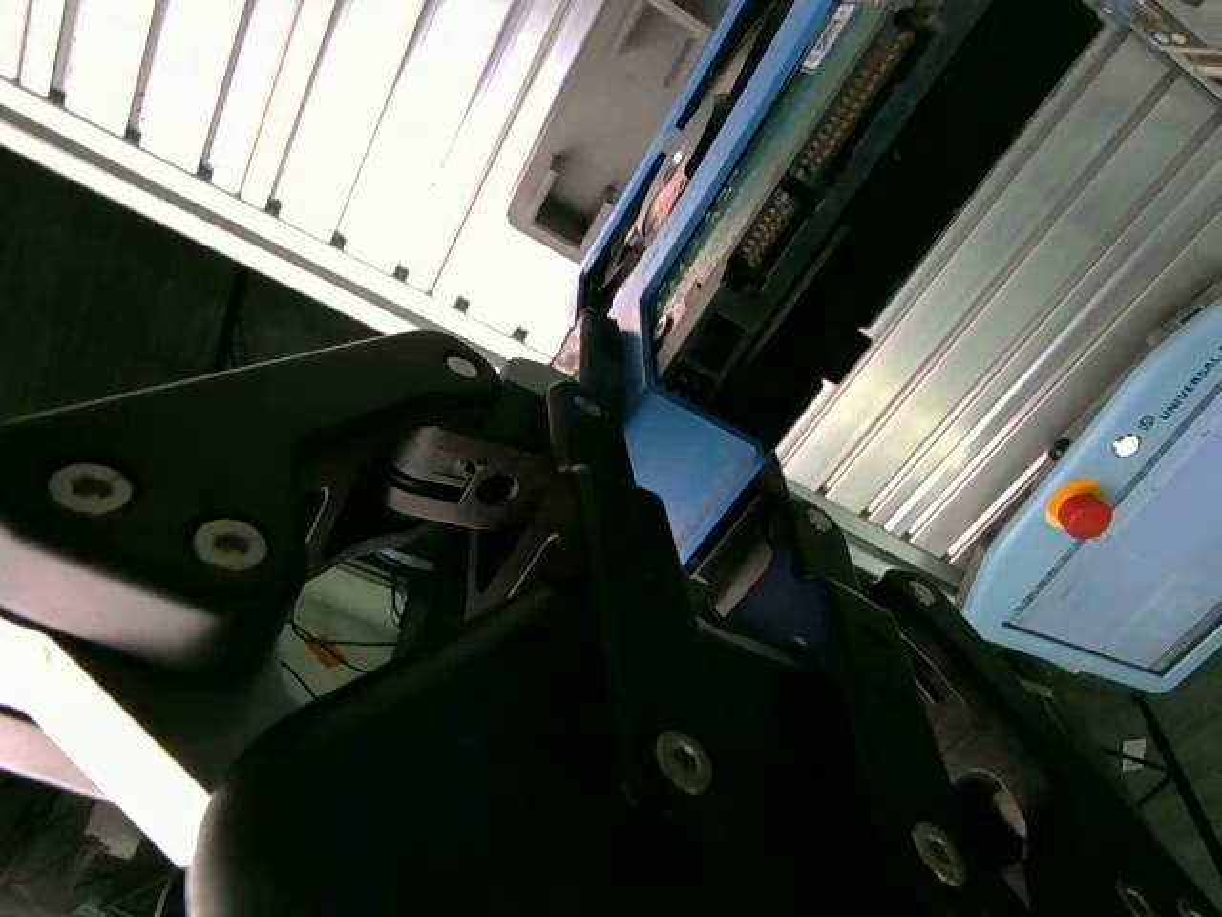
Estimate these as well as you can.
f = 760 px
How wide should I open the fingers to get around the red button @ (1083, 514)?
~3.1 cm.

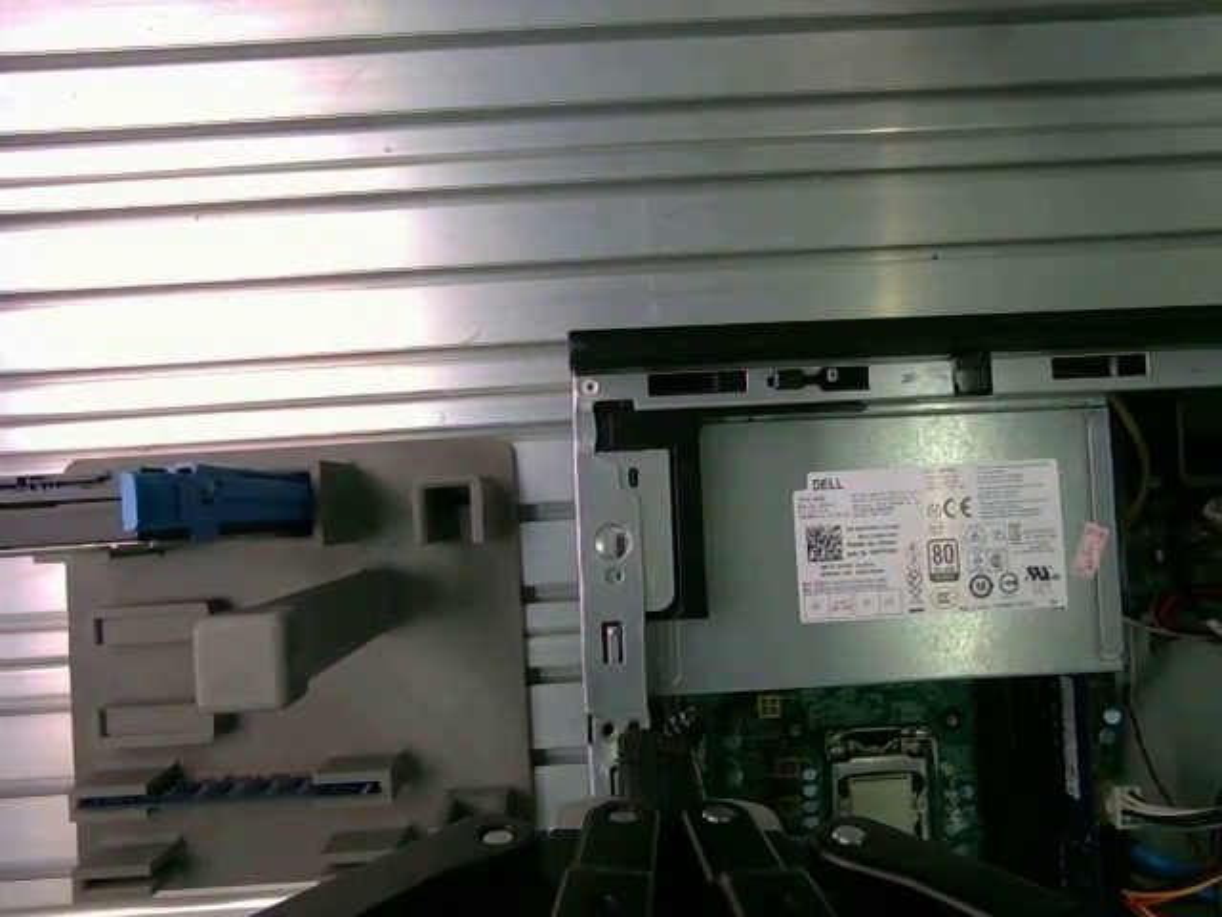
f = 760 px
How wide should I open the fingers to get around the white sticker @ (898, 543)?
~4.1 cm.

